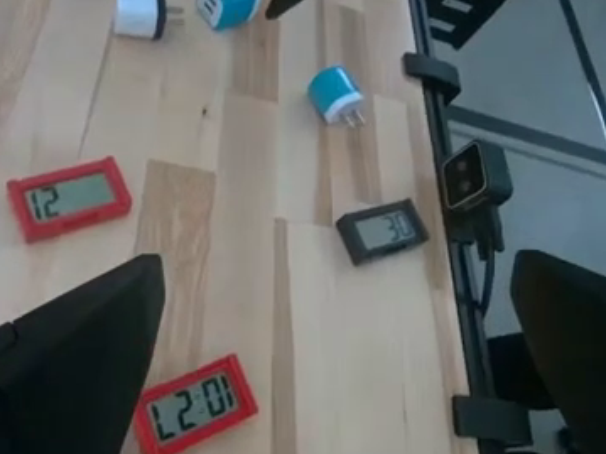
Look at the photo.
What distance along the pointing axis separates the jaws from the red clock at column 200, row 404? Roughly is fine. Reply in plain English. The axial distance from the jaws to the red clock at column 200, row 404 is 14 centimetres.
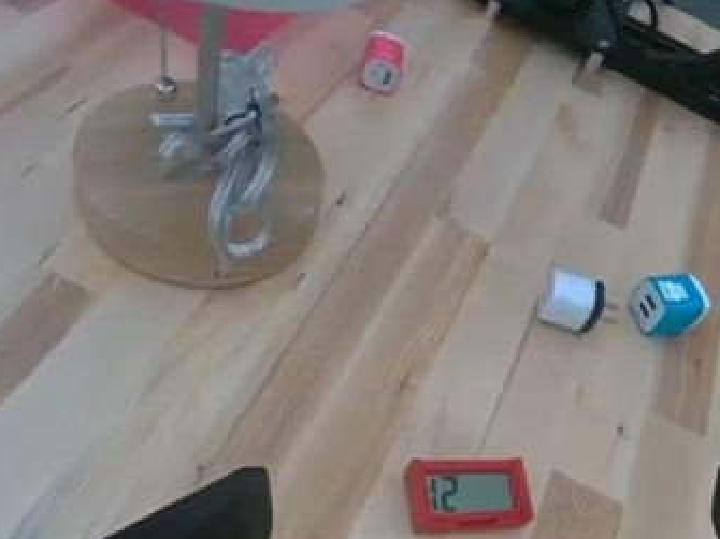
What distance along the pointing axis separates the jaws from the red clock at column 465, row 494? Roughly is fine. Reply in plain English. The axial distance from the jaws to the red clock at column 465, row 494 is 22 centimetres.
